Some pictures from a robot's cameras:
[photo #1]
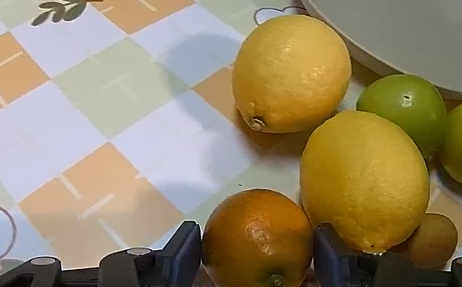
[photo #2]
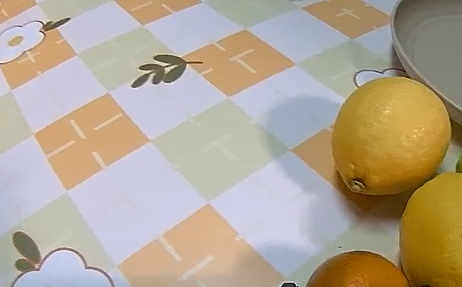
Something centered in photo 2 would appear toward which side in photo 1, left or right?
Left.
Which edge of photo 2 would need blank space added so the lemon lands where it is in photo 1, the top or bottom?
Bottom.
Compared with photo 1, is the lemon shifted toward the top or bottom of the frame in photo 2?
Bottom.
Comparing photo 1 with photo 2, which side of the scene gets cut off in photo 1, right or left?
Left.
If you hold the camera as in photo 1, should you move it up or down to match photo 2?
Up.
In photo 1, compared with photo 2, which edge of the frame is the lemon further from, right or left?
Right.
